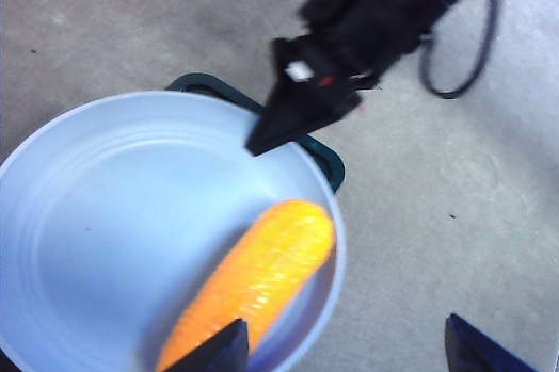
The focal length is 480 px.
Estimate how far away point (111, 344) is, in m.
0.289
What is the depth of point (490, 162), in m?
0.489
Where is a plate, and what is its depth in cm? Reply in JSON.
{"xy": [96, 225], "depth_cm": 31.7}
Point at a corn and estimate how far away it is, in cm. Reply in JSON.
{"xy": [250, 278], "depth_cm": 28.9}
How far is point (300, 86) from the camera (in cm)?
31.2
